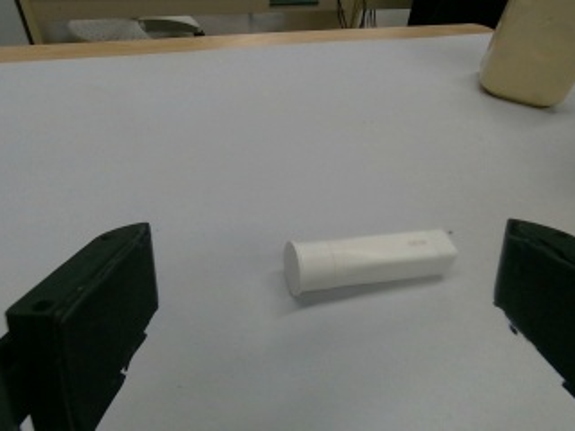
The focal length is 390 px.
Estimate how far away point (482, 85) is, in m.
0.41
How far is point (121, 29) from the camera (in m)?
1.67
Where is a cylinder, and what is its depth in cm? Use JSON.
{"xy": [369, 263], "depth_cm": 19.3}
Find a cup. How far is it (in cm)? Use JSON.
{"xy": [550, 49], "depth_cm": 35.1}
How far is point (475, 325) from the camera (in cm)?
19.6
